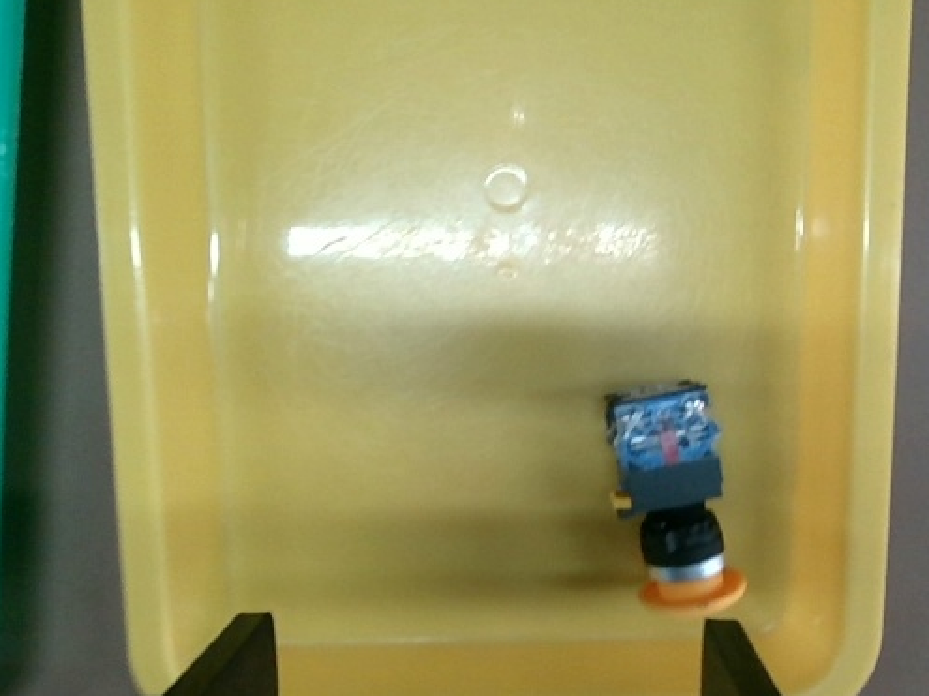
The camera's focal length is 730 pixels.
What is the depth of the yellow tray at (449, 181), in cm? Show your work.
True size ≈ 26.3 cm
Edge pixels: (107, 332), (894, 332)
Size in the image = 894 − 107 = 787 px
Distance from the camera = focal length × true size ÷ size in the image = 730 × 26.3 ÷ 787 = 24.4 cm
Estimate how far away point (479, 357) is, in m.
0.269
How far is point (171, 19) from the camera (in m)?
0.244
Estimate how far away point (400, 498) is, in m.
0.274
